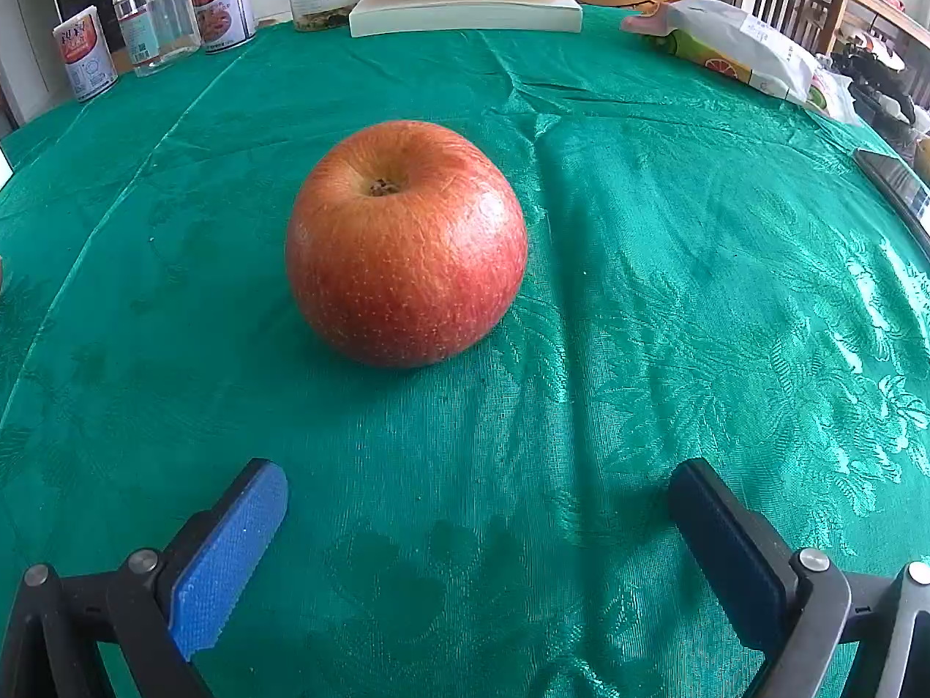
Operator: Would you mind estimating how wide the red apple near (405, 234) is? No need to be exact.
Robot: 61 mm.
